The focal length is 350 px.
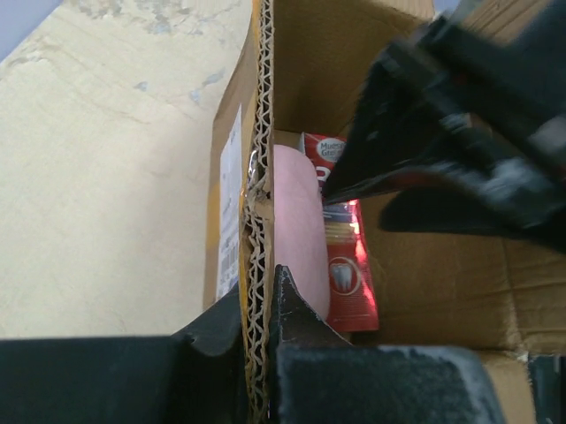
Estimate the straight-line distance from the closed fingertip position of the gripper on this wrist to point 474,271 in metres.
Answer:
0.168

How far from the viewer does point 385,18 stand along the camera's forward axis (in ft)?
0.843

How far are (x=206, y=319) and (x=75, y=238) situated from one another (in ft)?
1.109

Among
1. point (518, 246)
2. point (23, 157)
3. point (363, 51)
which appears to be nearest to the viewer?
point (518, 246)

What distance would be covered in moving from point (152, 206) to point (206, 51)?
246mm

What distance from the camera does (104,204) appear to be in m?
0.376

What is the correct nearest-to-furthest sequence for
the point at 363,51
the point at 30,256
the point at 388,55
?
1. the point at 388,55
2. the point at 363,51
3. the point at 30,256

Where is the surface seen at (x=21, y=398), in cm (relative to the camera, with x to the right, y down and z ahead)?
(-2.3, 1.6, 2.9)

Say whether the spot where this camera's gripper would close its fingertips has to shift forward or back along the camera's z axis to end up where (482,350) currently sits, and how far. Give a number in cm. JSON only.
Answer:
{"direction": "forward", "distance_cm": 7.3}

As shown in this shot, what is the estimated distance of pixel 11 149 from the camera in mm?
392

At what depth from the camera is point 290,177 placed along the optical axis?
0.289 metres

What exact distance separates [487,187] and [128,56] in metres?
0.503

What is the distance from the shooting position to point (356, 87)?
319 mm

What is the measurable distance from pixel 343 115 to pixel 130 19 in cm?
36.8

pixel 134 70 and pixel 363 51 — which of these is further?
pixel 134 70

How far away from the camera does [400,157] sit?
0.463 feet

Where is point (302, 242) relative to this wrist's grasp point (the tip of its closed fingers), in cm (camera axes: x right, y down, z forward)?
(1.9, -0.3, 12.1)

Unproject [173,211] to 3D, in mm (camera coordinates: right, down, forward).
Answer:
(-127, -4, 381)

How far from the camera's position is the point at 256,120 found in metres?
0.103

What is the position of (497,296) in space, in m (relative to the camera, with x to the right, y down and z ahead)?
(0.137, 0.054, 0.224)

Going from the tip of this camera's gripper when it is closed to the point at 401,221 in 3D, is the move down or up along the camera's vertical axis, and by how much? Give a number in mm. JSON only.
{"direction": "up", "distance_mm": 21}

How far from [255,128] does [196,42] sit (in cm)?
46.1

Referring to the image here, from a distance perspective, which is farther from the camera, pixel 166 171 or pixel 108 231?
pixel 166 171

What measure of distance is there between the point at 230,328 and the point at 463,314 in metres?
0.217

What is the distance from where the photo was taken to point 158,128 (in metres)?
0.423

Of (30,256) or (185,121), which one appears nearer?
(30,256)

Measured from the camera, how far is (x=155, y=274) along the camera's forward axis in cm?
35.1
